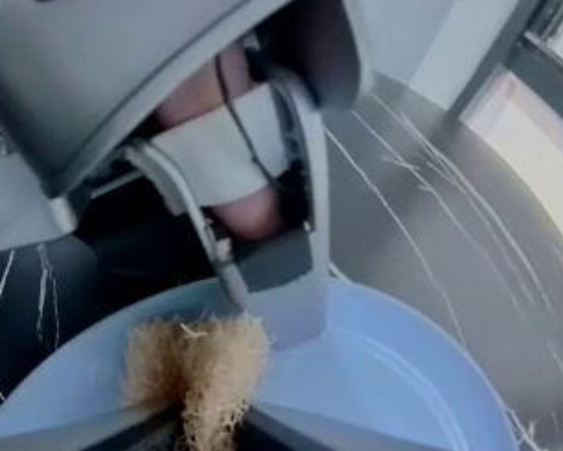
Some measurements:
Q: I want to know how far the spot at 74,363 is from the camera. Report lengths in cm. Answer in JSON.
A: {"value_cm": 7.1}
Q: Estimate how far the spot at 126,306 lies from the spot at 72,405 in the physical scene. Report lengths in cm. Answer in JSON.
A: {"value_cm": 5.5}
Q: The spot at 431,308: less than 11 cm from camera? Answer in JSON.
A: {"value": false}
